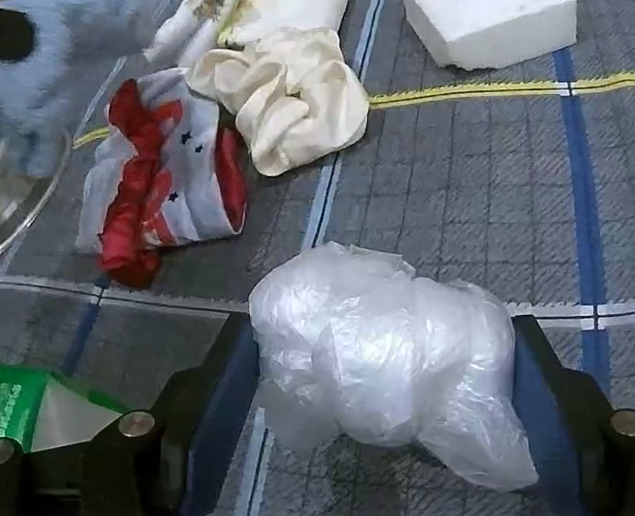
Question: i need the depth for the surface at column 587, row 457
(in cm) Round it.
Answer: 6

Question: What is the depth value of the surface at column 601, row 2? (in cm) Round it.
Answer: 22

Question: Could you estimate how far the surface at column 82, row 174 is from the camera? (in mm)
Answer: 289

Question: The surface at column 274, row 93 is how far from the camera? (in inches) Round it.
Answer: 8

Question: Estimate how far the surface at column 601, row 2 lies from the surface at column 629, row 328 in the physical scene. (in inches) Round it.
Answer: 7

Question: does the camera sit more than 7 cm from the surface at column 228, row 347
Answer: yes

